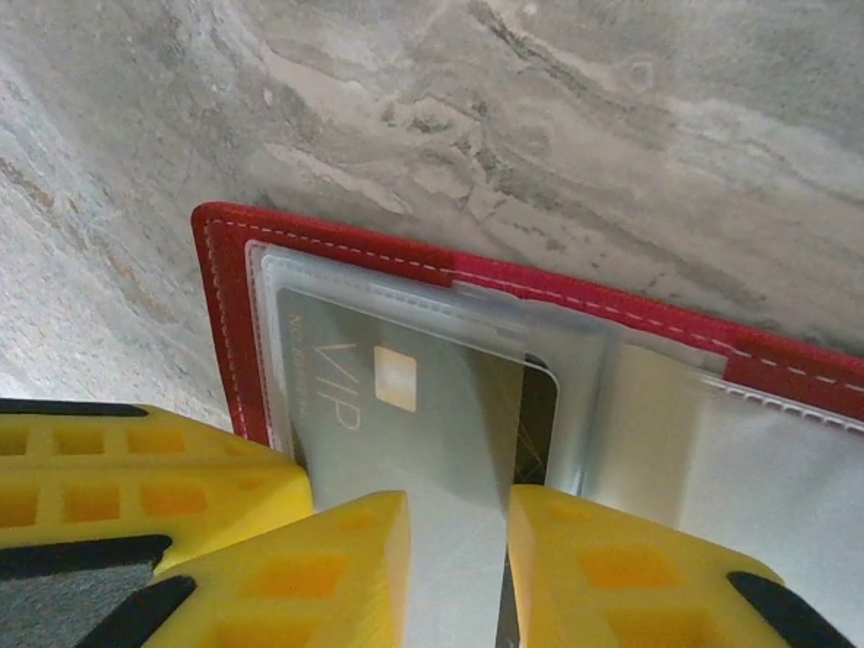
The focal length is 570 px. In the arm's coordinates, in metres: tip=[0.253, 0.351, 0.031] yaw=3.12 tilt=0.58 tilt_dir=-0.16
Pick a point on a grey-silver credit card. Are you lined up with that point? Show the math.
Grey-silver credit card: pixel (442, 420)
Where the gripper would land: (475, 498)
Offset right in the picture ≈ -0.005 m
Offset up in the picture ≈ 0.014 m
Picture right, in the arm's axes = (cos(yaw), sin(yaw)) = (cos(3.12), sin(3.12)) = (-1.000, 0.022)
Picture up, in the arm's axes = (-sin(yaw), cos(yaw)) = (-0.022, -1.000)
Move = offset right × picture right + offset up × picture up = -0.005 × (-1.000, 0.022) + 0.014 × (-0.022, -1.000) = (0.005, -0.014) m
Goal = tip + move = (0.253, 0.351) + (0.005, -0.014) = (0.258, 0.337) m
Length of the move = √(0.005² + (-0.014)²) = 0.015 m
Lined up (within 0.02 m)? 0.015 < 0.02, so yes
